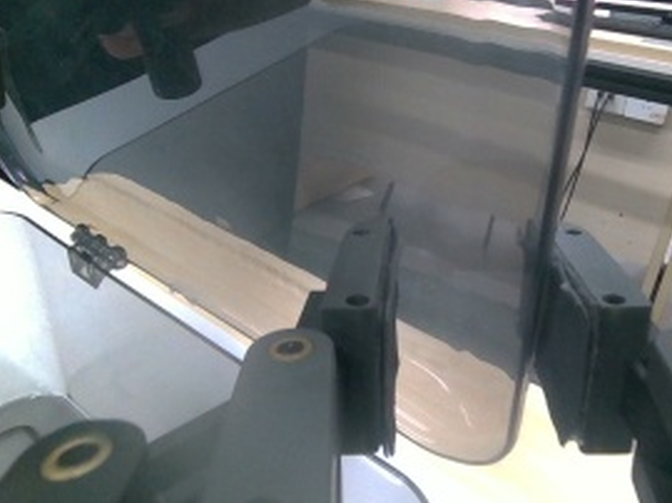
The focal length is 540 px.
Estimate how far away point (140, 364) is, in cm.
19.6
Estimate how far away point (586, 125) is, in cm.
122.2
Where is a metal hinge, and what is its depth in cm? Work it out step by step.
Pixel: (98, 257)
Edges: (79, 277), (106, 238)
Size in pixels = √((106 − 79)² + (277 − 238)²) = 47 px
Actual size ≈ 1.7 cm
Distance = focal length × actual size ÷ size in pixels = 540 × 1.7 ÷ 47 = 19.5 cm
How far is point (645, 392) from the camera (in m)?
0.072
